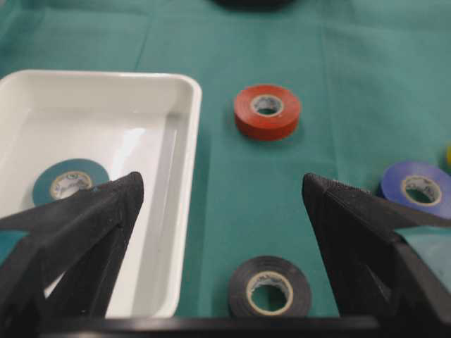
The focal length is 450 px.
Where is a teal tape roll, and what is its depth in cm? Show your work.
Pixel: (69, 176)
Edge pixels: (32, 191), (100, 165)
Size in pixels = √((100 - 32)² + (191 - 165)²) = 73 px
Real size ≈ 6.6 cm
Depth = focal length · real size / size in pixels = 450 · 6.6 / 73 = 40.7 cm
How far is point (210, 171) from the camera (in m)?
0.468
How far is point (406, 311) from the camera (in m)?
0.088
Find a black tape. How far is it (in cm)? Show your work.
Pixel: (263, 267)
Edge pixels: (229, 287), (308, 286)
Size in pixels = √((308 - 229)² + (287 - 286)²) = 79 px
Real size ≈ 6.5 cm
Depth = focal length · real size / size in pixels = 450 · 6.5 / 79 = 37.0 cm
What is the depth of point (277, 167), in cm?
47.1
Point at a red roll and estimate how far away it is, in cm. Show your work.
Pixel: (268, 109)
Edge pixels: (235, 112), (299, 112)
Size in pixels = 299 - 235 = 64 px
Real size ≈ 7.2 cm
Depth = focal length · real size / size in pixels = 450 · 7.2 / 64 = 50.6 cm
